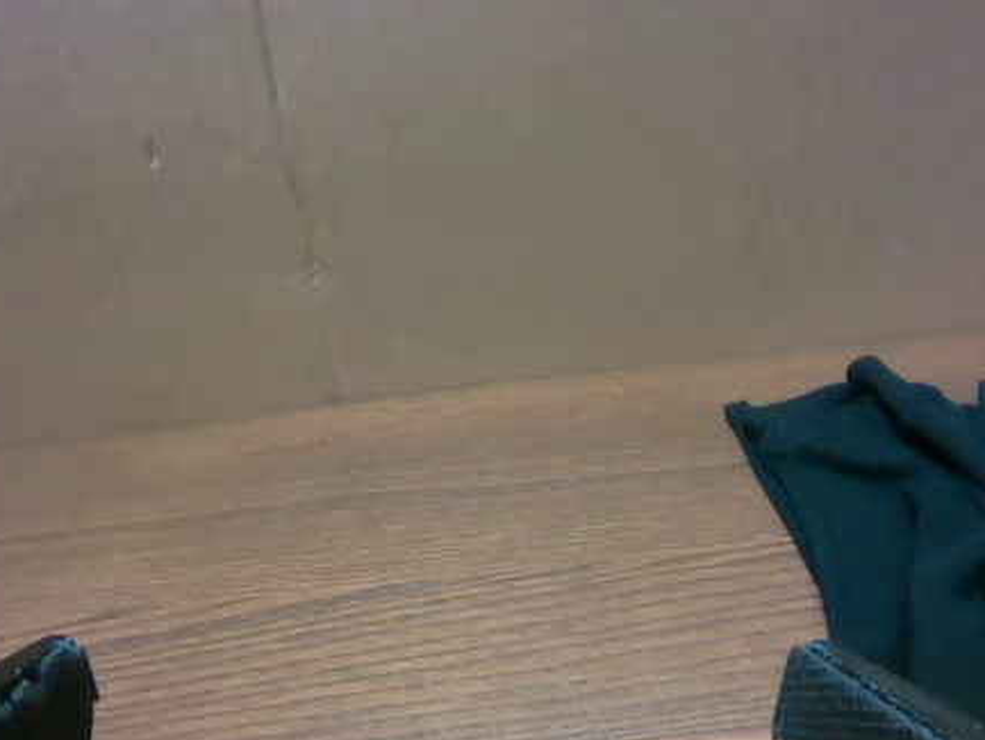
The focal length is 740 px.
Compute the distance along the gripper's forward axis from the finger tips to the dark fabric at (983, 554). 0.229 m
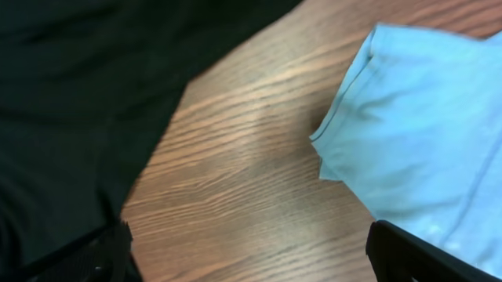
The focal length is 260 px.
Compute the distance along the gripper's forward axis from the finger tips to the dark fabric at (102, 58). 0.191 m
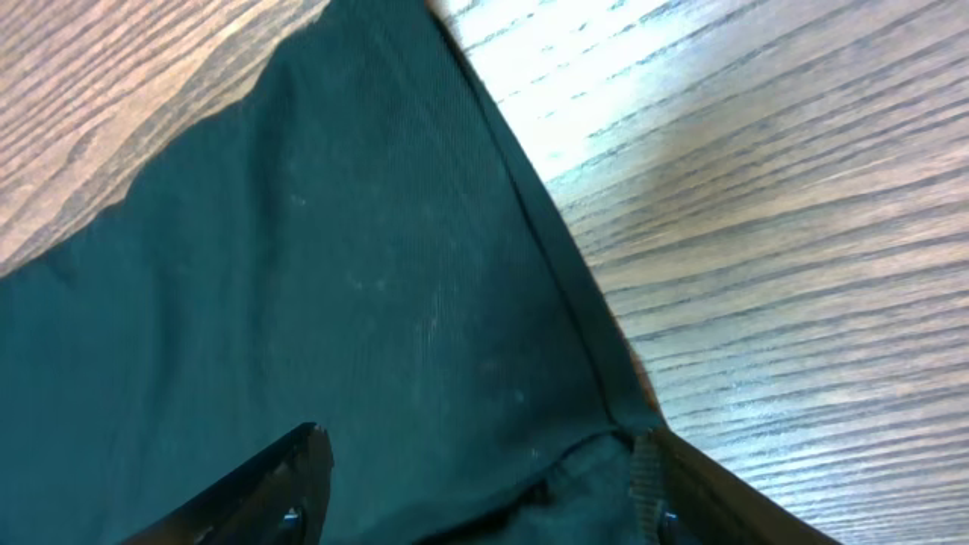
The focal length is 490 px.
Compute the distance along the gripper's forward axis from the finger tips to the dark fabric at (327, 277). 0.102 m
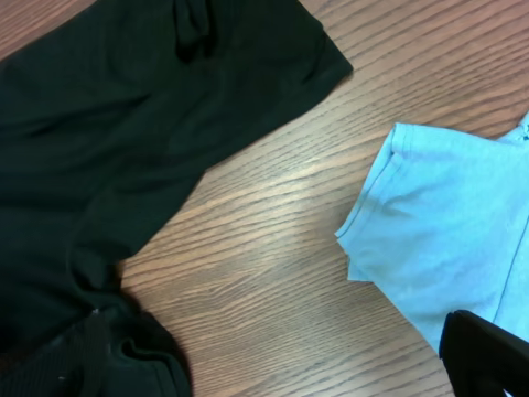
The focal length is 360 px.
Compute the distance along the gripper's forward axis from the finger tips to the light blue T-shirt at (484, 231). 0.173 m
